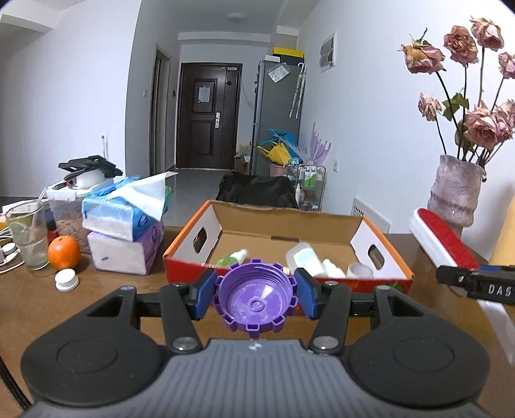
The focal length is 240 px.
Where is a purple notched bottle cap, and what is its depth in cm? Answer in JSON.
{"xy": [254, 296], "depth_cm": 14.8}
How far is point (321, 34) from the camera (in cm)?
195.5
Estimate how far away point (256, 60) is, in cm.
393.7
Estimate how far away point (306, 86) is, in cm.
254.3
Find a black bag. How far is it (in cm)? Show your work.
Position in the image: (238, 187)
Edges: (219, 186), (294, 193)
Size in the image = √((294 - 219)² + (193 - 186)²) = 75 px
Actual size ≈ 47.9 cm
Distance = focal length × actual size / size in the image = 240 × 47.9 / 75 = 153.3 cm
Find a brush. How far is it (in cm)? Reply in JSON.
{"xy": [435, 237], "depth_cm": 21.0}
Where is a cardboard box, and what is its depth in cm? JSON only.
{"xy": [222, 228], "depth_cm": 50.7}
